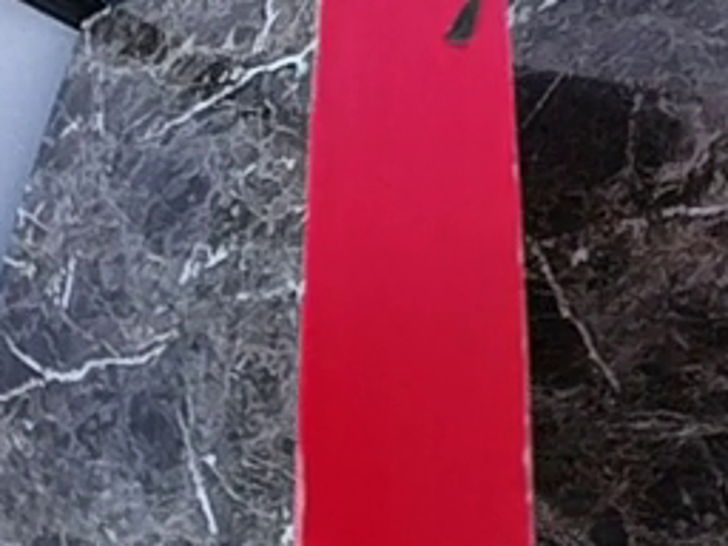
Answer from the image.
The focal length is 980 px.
- Tell me how far into the scene the surface at (24, 103) sits, measured from the camera. (Unit: cm)
- around 86.0 cm
- is the surface at (260, 513) behind the surface at (723, 280) depth-wise
- yes
- in the picture how much farther away the surface at (254, 152) is than the surface at (373, 83)
(Unit: cm)
- around 49.4 cm
